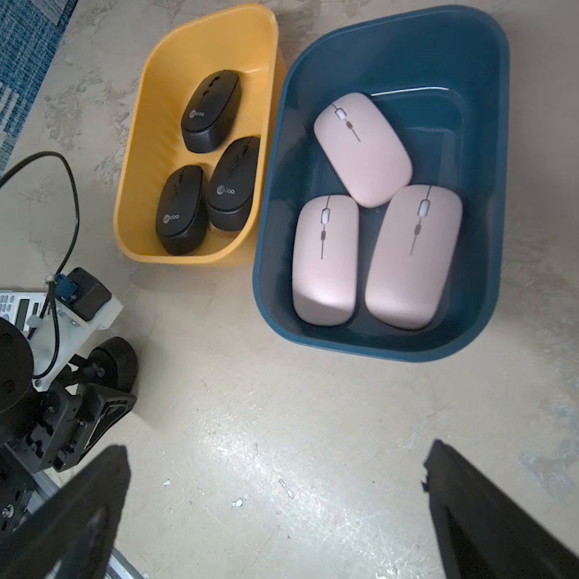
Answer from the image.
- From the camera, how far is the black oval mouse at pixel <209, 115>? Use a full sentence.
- The black oval mouse at pixel <209, 115> appears at a camera distance of 35.3 cm.
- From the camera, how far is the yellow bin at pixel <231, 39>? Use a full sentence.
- The yellow bin at pixel <231, 39> appears at a camera distance of 34.8 cm.
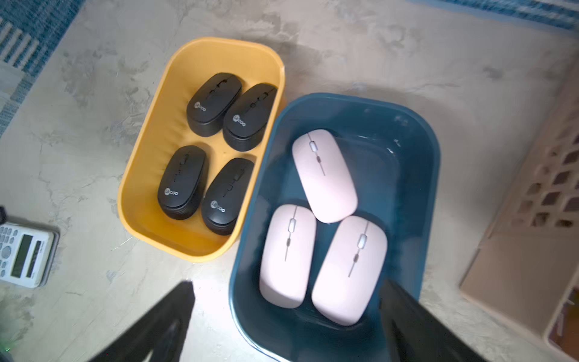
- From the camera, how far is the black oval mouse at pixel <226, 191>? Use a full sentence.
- The black oval mouse at pixel <226, 191> appears at a camera distance of 25.3 cm.
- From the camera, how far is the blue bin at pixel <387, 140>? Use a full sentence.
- The blue bin at pixel <387, 140> appears at a camera distance of 24.8 cm.
